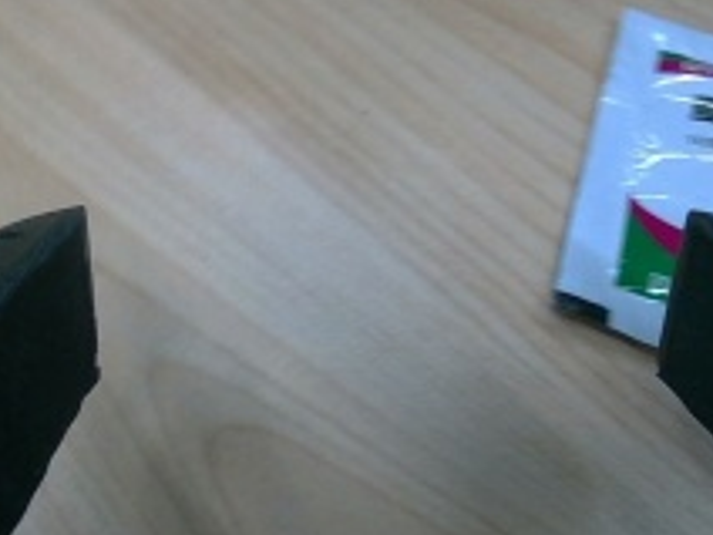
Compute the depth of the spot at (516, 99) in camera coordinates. It's 0.159 metres away.
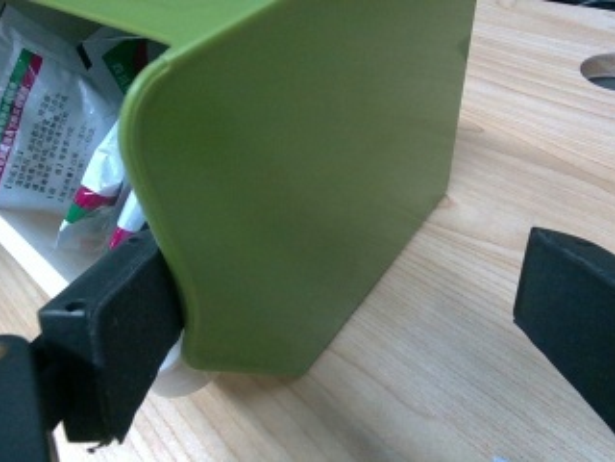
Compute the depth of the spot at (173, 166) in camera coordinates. It's 0.065 metres away.
